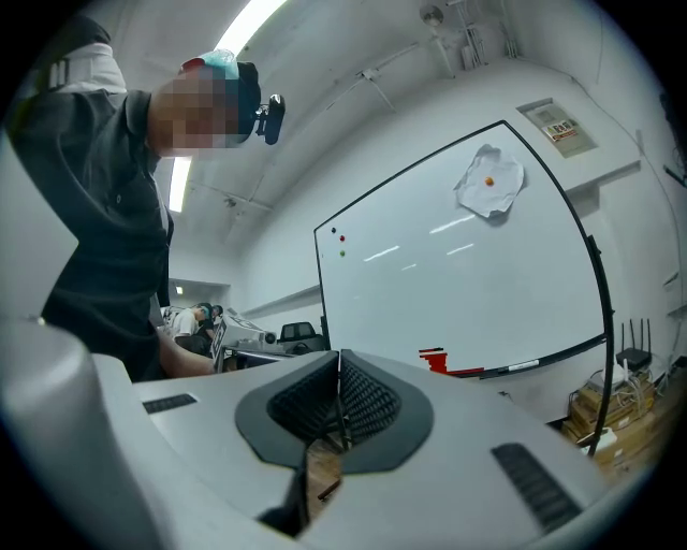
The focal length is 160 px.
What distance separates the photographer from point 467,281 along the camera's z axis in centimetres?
48.9

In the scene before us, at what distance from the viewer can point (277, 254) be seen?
7.442ft

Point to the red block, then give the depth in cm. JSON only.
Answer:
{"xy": [435, 360], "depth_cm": 51.8}

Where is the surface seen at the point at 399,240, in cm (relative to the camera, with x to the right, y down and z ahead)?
(24.4, -13.6, 67.7)

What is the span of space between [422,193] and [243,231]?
3.525 m

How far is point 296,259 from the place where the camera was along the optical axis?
1.929 metres

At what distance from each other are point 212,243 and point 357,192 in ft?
11.247

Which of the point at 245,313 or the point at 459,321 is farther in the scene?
the point at 245,313

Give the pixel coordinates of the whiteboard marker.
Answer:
[524,364]

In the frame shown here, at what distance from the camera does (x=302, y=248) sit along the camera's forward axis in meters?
1.885

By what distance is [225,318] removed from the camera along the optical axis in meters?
0.230

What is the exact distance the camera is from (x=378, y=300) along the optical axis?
2.342 ft

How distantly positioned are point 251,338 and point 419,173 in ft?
2.766

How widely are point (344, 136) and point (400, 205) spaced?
1.700m

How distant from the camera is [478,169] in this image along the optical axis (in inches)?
18.13

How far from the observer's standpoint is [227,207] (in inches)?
91.50

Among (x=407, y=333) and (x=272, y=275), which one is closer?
(x=407, y=333)

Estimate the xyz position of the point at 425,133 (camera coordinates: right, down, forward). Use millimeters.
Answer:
(694, -1167, 1045)

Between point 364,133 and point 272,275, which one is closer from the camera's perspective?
point 364,133
